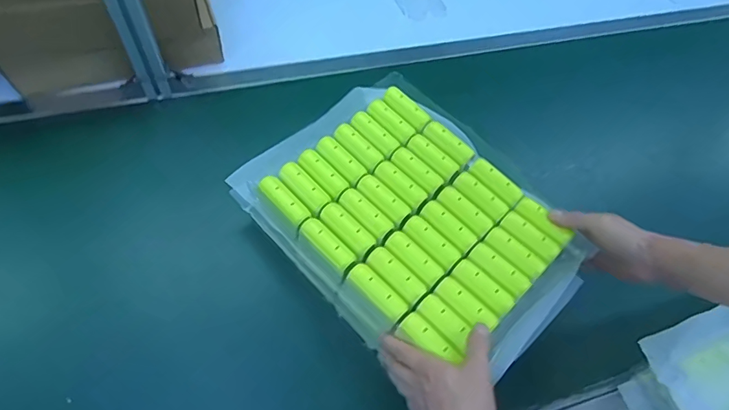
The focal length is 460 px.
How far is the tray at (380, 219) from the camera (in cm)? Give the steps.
Edge pixels: (304, 127), (528, 346)
True span ≈ 40.3 cm
Span in the image = sqrt((528 - 304)^2 + (346 - 127)^2) = 313 px
Distance from the camera = focal length * true span / span in the image = 460 * 40.3 / 313 = 59.2 cm
